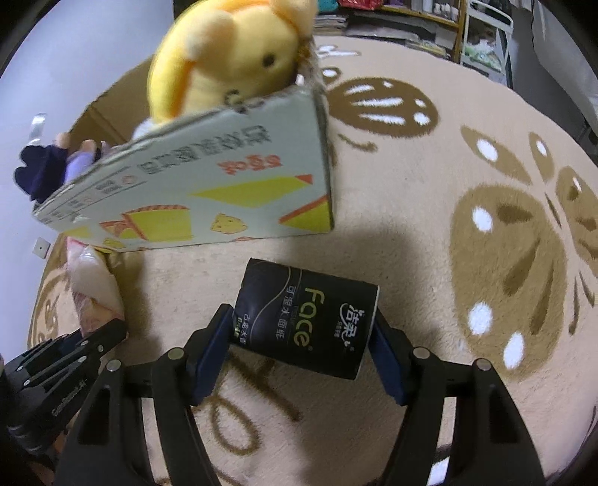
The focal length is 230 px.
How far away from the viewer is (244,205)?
115 mm

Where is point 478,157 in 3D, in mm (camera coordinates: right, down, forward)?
(166, -83, 153)

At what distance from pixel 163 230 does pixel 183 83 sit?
0.336ft

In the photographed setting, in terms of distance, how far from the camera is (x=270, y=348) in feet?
0.322

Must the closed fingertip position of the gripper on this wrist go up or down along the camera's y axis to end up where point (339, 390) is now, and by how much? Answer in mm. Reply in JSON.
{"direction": "down", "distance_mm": 49}

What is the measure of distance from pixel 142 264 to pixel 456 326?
25.6 centimetres

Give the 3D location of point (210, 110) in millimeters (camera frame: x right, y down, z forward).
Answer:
(-27, -42, 58)

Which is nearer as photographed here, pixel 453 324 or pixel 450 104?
pixel 453 324

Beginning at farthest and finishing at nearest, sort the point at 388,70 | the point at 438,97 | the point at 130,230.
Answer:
the point at 388,70 > the point at 438,97 > the point at 130,230

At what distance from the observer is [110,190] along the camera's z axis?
0.084 meters

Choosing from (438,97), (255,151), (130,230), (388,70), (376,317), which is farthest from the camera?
(388,70)

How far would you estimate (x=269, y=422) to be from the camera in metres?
0.118

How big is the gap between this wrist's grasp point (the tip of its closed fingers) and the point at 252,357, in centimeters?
4.6

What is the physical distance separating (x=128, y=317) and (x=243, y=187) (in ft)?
0.555

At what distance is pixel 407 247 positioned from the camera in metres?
0.141

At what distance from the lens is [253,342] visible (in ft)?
0.328

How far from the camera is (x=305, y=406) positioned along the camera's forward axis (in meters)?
0.119

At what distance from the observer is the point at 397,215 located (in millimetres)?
150

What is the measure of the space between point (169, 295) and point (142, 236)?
51mm

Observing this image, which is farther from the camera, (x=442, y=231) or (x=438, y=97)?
(x=438, y=97)

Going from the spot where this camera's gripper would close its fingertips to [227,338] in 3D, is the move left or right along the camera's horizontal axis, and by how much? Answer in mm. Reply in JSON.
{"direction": "left", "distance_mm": 34}

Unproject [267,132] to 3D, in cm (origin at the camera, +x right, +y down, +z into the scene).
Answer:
(-1.0, -3.8, 6.9)

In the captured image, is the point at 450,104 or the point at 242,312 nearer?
the point at 242,312

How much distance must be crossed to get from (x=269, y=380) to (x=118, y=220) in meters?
0.142

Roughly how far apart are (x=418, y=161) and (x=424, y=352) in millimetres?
151

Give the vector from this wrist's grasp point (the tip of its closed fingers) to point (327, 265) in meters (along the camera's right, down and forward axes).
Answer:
(0.018, -0.025, 0.019)

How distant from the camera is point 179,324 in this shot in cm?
15.2
